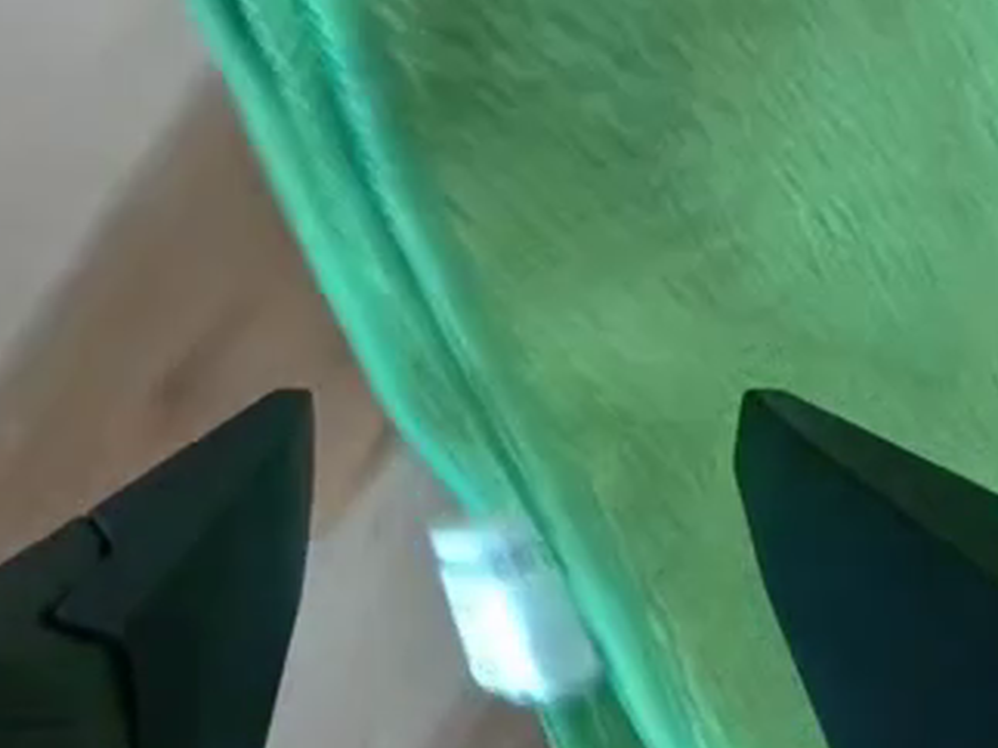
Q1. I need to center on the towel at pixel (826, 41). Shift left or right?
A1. right

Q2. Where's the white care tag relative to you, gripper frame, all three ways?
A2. 1mm to the left / 33mm down / 4mm forward

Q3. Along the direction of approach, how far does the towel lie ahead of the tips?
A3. 35mm

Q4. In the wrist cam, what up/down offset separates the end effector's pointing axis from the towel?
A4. 39mm up

